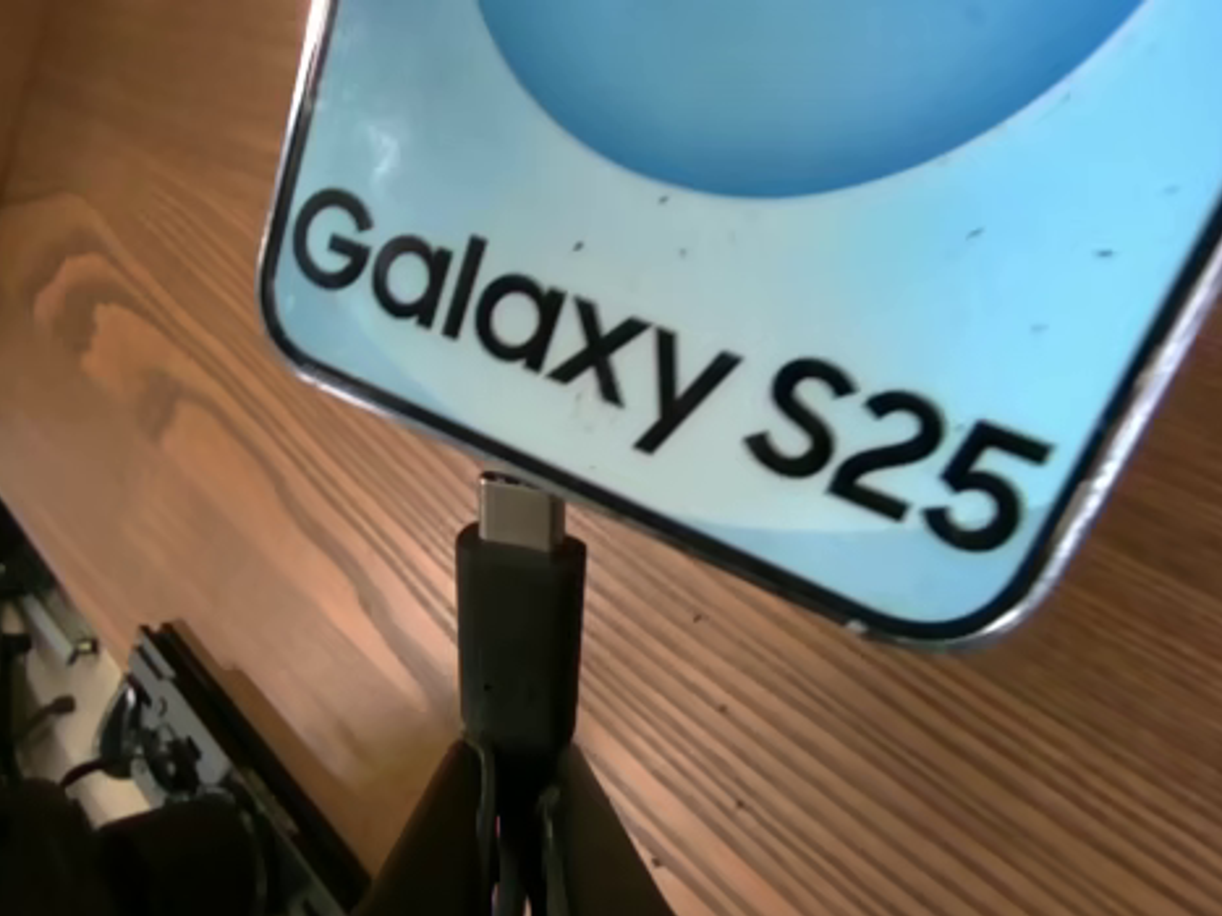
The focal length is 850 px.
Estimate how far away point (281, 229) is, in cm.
7.7
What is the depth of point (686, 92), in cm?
6.1
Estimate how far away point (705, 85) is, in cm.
6.1
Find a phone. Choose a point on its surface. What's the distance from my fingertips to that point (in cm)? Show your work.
Where the fingertips would meet: pixel (516, 780), depth: about 9.5 cm
Phone: pixel (768, 257), depth: about 6.0 cm
Ahead = object depth - fingertip depth = 6.0 - 9.5 = -3.5 cm
Right of the fingertips: about 1.8 cm
Down from the fingertips: about -5.0 cm
Distance = sqrt(ahead^2 + right^2 + down^2) = sqrt((-3.5)^2 + 1.8^2 + (-5.0)^2) = 6.4 cm
